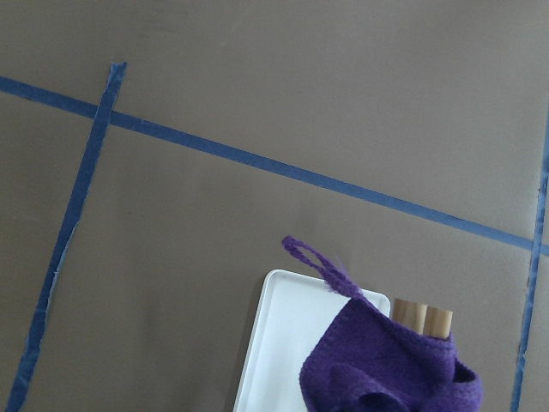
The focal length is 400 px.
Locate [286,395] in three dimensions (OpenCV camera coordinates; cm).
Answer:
(0.9, 14.3, 30.5)

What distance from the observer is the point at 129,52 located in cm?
28.7

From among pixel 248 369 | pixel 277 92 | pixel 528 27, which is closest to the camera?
pixel 248 369

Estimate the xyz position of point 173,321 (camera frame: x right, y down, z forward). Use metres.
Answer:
(-0.072, 0.080, 0.284)

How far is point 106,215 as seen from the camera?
275 mm

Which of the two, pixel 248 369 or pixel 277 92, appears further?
pixel 277 92

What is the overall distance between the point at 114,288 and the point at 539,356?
390 mm

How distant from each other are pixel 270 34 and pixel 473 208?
23.9cm

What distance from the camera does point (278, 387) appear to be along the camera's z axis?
30.3 cm

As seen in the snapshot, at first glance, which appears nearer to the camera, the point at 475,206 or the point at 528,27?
the point at 475,206

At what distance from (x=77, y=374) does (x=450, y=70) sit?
395 millimetres

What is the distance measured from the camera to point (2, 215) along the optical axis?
0.842 ft

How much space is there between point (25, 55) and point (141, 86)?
0.076m

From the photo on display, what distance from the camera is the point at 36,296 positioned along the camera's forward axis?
25.9 cm

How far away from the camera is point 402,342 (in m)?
0.198

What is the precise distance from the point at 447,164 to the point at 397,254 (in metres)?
0.098

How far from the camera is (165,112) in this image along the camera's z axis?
0.957ft

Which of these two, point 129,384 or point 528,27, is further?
point 528,27

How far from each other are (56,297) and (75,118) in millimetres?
121

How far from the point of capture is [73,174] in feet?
0.889

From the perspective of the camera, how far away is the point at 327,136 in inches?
12.97

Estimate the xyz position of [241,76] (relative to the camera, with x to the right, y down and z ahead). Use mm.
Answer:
(-26, -102, 311)

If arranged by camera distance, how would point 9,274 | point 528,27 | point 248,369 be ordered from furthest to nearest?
point 528,27 → point 248,369 → point 9,274
